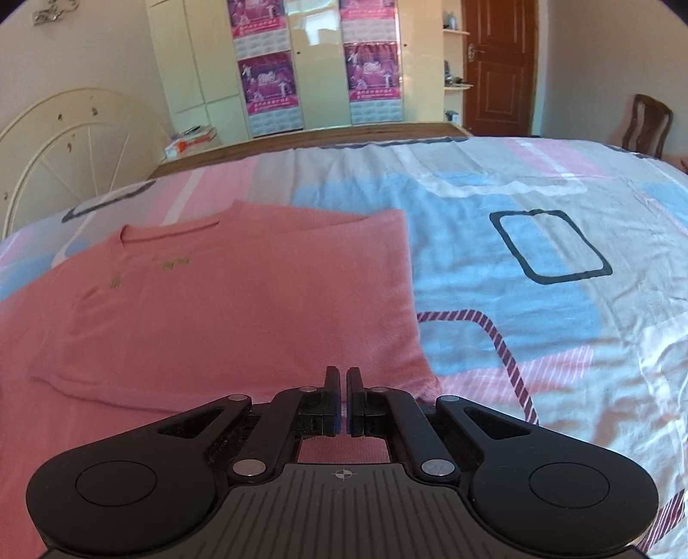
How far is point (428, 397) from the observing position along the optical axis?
18.0 cm

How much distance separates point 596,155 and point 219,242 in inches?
25.65

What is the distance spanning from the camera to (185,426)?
2.83 inches

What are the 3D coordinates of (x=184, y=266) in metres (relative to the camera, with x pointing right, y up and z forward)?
(-0.160, 0.032, 0.288)

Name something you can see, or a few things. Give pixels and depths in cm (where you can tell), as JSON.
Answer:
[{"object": "chair", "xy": [649, 121]}, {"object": "pink knit shirt", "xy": [241, 293], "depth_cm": 25.4}, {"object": "cream headboard", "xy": [65, 138]}, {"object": "bedsheet", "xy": [538, 258], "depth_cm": 25.3}, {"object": "brown door", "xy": [499, 65], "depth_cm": 209.9}]

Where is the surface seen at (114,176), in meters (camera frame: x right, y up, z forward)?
(-1.194, 0.633, 1.239)

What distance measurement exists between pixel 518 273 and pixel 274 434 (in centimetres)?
24.4

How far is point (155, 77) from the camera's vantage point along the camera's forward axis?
60.66 inches

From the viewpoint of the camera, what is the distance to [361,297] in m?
0.239

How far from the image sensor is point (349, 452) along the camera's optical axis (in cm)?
14.6

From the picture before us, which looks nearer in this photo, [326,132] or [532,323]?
[532,323]

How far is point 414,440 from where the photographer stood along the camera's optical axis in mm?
66

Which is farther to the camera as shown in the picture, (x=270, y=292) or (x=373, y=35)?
(x=373, y=35)

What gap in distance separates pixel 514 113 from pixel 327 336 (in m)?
3.340

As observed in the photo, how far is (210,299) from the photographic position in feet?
0.831

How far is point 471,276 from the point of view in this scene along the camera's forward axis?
246 millimetres

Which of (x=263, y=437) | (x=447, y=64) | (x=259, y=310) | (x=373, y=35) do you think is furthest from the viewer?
(x=447, y=64)

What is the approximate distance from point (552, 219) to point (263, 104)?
2251 mm
